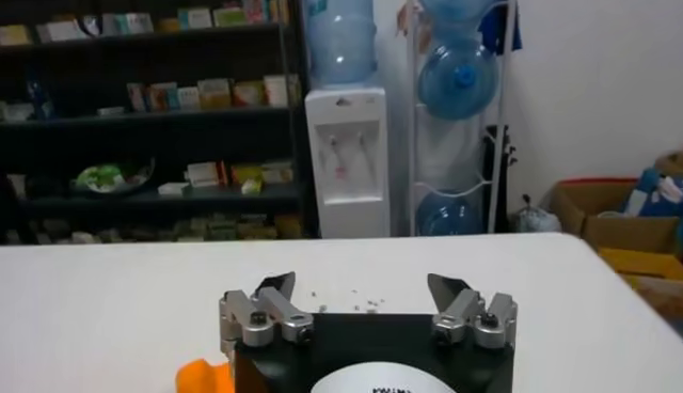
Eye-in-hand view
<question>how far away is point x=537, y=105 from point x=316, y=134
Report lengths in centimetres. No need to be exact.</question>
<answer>Around 102 centimetres.</answer>
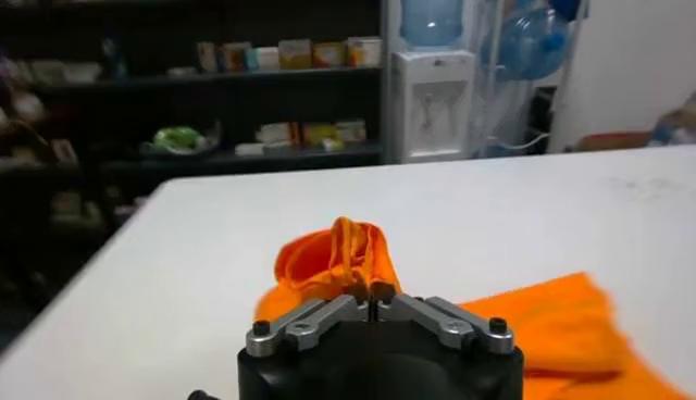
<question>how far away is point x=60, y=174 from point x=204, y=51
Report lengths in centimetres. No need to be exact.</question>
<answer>Around 89 centimetres.</answer>
